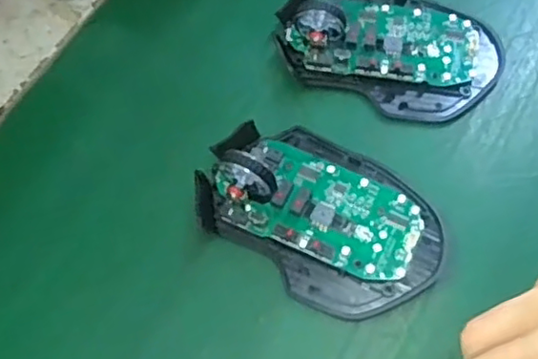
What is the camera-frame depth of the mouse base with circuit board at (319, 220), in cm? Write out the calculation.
Edge pixels: (215, 144), (422, 293)
Real size across the view: about 11.7 cm
Size in pixels = sqrt((422 - 215)^2 + (293 - 144)^2) = 255 px
Focal length: about 640 px
Depth = focal length * real size / size in pixels = 640 * 11.7 / 255 = 29.4 cm
